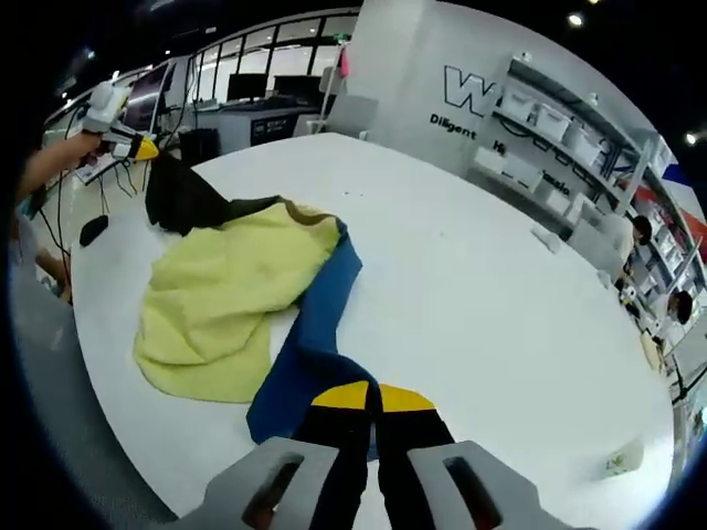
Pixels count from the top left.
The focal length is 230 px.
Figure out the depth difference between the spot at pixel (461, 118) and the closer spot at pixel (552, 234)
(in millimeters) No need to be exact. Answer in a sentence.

It's 1312 millimetres farther away.

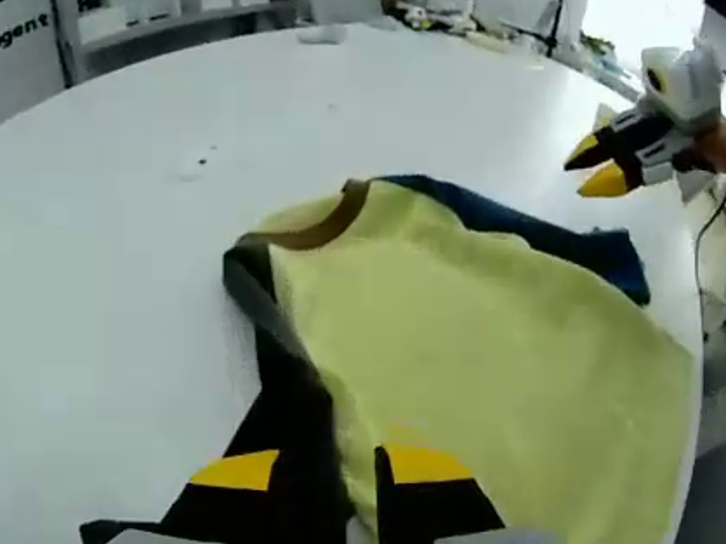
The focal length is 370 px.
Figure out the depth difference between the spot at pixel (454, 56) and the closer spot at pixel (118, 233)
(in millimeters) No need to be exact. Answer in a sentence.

It's 659 millimetres farther away.

